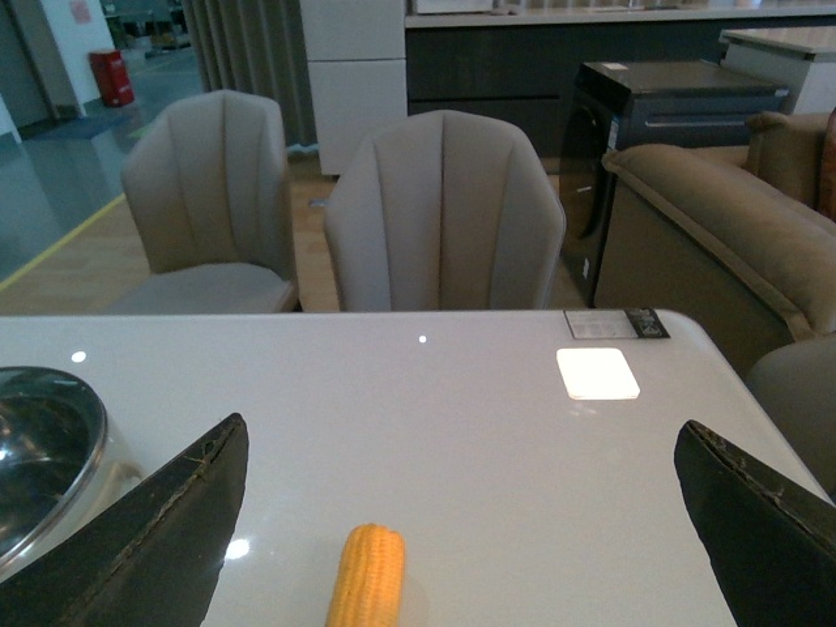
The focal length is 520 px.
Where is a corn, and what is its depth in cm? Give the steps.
Pixel: (367, 575)
Edges: (338, 573), (401, 583)
Size in the image = sqrt((401 - 338)**2 + (583 - 573)**2) = 64 px
Physical size ~ 4.8 cm
Depth = focal length * physical size / size in the image = 520 * 4.8 / 64 = 39.0 cm
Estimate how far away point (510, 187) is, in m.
1.05
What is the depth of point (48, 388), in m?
0.43
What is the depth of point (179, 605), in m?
0.08
